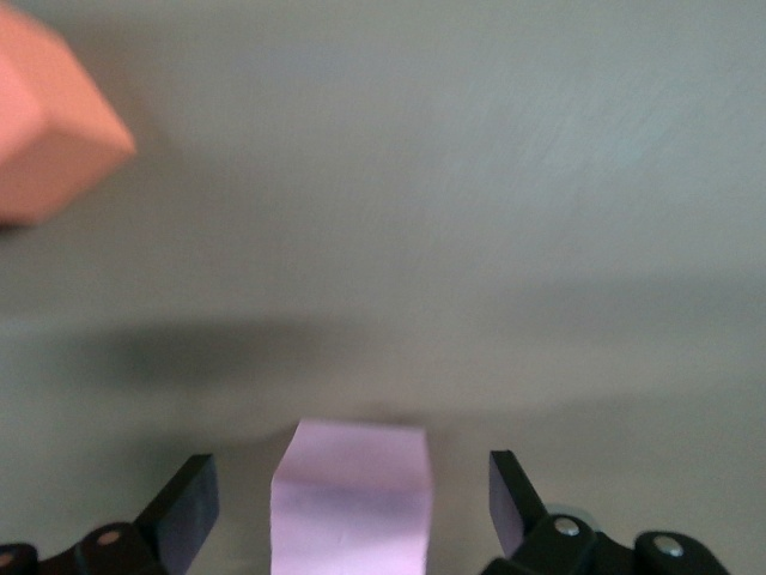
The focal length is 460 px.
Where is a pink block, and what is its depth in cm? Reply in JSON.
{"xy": [352, 485], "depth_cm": 16.3}
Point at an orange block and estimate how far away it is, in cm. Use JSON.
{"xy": [65, 138], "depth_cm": 18.3}
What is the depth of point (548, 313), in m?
0.224
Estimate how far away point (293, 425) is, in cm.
23.0
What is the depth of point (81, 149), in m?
0.197
